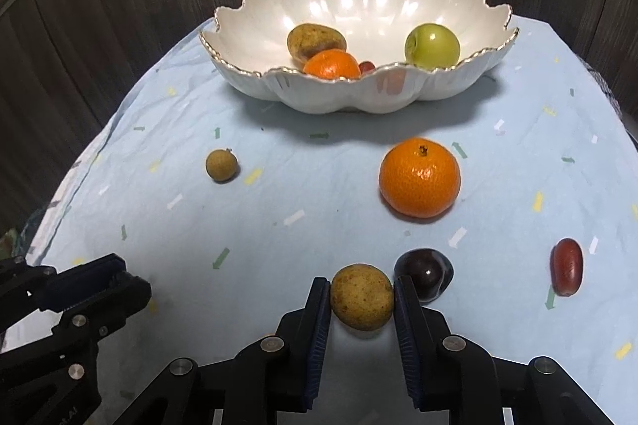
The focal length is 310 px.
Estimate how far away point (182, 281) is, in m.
0.157
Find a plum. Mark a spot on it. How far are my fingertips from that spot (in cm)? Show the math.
Where the fingertips would meet: pixel (362, 288), depth: about 12.9 cm
Plum: pixel (424, 268), depth: about 13.5 cm
Forward = object depth - fingertip depth = 13.5 - 12.9 = 0.6 cm
Right of the fingertips: about 2.8 cm
Down from the fingertips: about -0.7 cm
Distance = sqrt(forward^2 + right^2 + down^2) = sqrt(0.6^2 + 2.8^2 + (-0.7)^2) = 2.9 cm
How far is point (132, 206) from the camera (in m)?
0.190
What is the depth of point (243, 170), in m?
0.205
